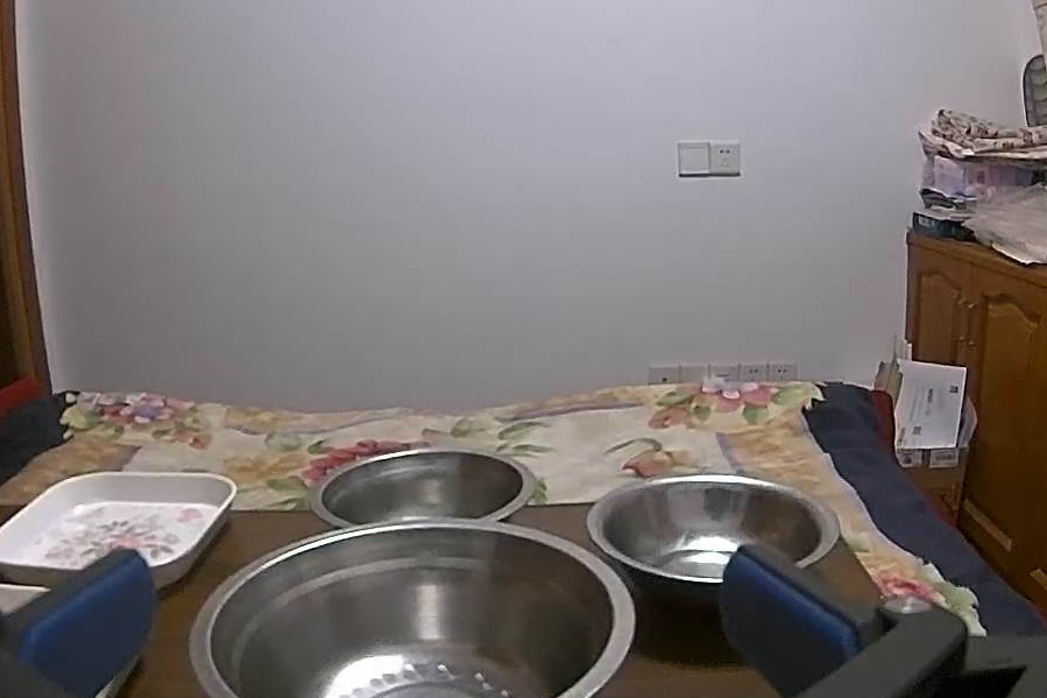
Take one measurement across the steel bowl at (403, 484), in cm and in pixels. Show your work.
Real size ≈ 13.0 cm
Edges: (316, 489), (535, 481)
Size in the image = √((535 − 316)² + (489 − 481)²) = 219 px
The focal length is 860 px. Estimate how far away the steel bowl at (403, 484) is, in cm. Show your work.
Distance = focal length × real size / size in the image = 860 × 13.0 / 219 = 51.1 cm
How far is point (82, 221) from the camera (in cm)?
241.3
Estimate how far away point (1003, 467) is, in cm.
163.3
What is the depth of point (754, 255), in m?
2.23
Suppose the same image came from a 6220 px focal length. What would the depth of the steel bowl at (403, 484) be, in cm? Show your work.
Distance = focal length × real size / size in the image = 6220 × 13.0 / 219 = 369.2 cm
